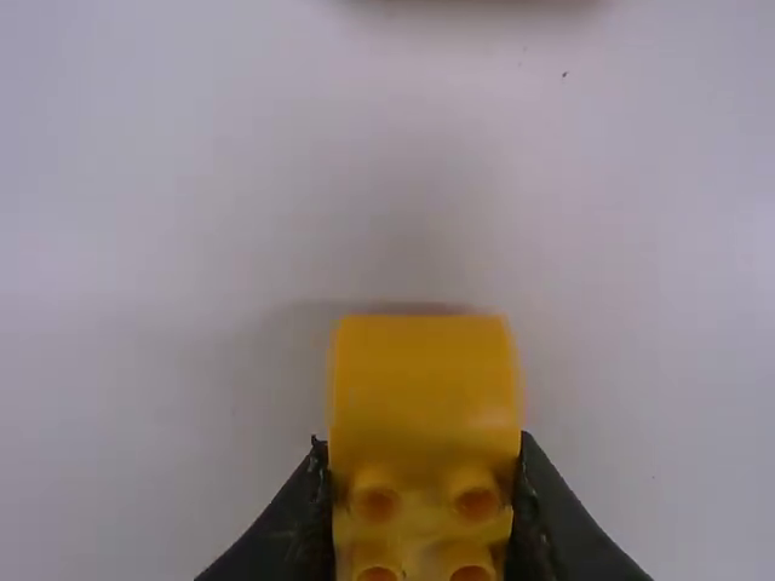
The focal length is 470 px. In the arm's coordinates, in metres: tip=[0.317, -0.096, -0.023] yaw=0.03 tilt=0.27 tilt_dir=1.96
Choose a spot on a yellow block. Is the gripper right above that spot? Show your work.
Yellow block: pixel (424, 381)
Spot straight below the gripper: (400, 466)
Offset right in the picture ≈ 0.005 m
Offset up in the picture ≈ 0.023 m
Picture right, in the arm's axes = (cos(yaw), sin(yaw)) = (cos(0.03), sin(0.03)) = (1.000, 0.030)
Picture up, in the arm's axes = (-sin(yaw), cos(yaw)) = (-0.030, 1.000)
Move = offset right × picture right + offset up × picture up = 0.005 × (1.000, 0.030) + 0.023 × (-0.030, 1.000) = (0.004, 0.023) m
Goal = tip + move = (0.317, -0.096) + (0.004, 0.023) = (0.321, -0.073) m
Distance to move = √(0.004² + 0.023²) = 0.023 m
Lined up (within 0.02 m)? 0.023 ≥ 0.02, so no
